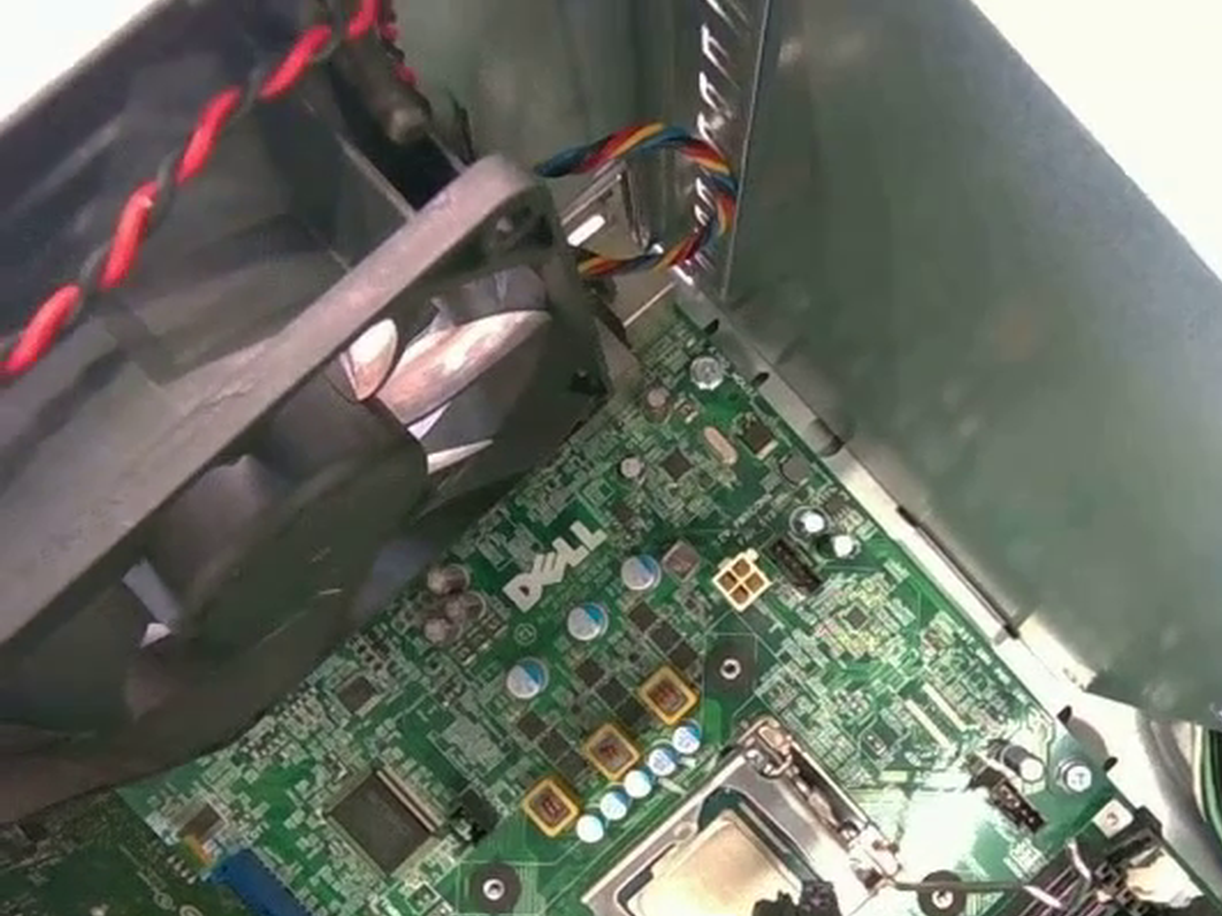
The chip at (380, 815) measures 2.0 cm across.
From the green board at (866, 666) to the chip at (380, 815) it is 11.9 cm.
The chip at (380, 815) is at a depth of 20.9 cm.
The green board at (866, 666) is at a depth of 22.0 cm.
